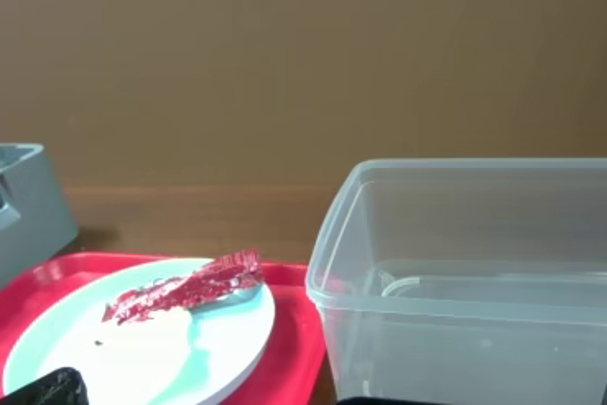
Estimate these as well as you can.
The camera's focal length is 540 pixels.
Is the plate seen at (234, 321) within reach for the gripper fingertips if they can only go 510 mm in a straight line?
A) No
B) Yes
B

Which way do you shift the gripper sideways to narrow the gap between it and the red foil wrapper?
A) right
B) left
B

